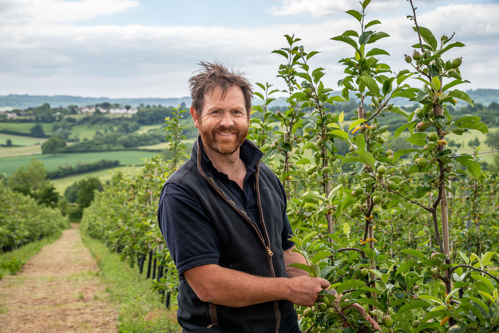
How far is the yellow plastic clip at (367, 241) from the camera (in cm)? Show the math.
Edges: (359, 243), (377, 241)
Real size ~ 10.6 cm
Apparent size = sqrt((377 - 359)**2 + (243 - 241)**2) = 18 px
Focal length ~ 360 px
Distance from the camera = focal length * real size / apparent size = 360 * 10.6 / 18 = 212.0 cm
